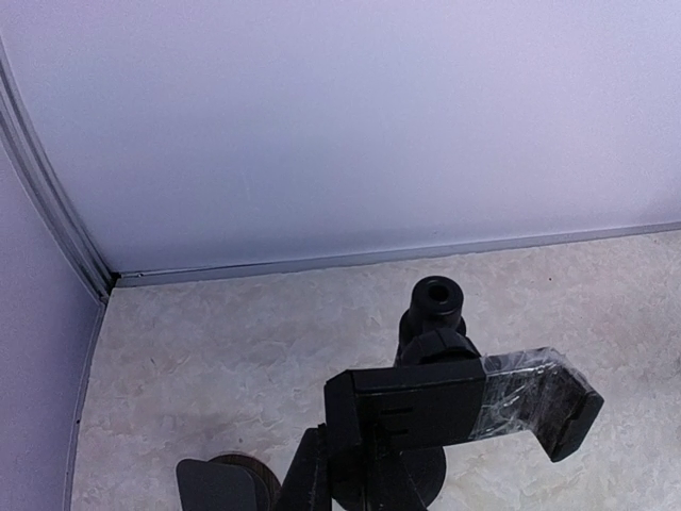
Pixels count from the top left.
Q1. The surface at 306,391: more than 80 centimeters from the lens or not? Reply YES or NO.
A1. NO.

Q2. The surface at 193,212: more than 18 centimeters from the lens or not? Reply YES or NO.
A2. YES.

Q3. The surface at 122,307: more than 60 centimeters from the lens or not? Reply YES or NO.
A3. NO.

